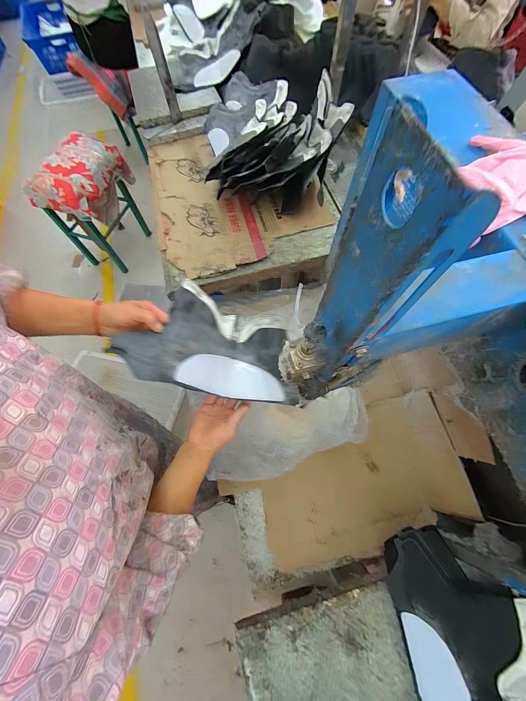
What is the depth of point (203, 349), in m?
0.438
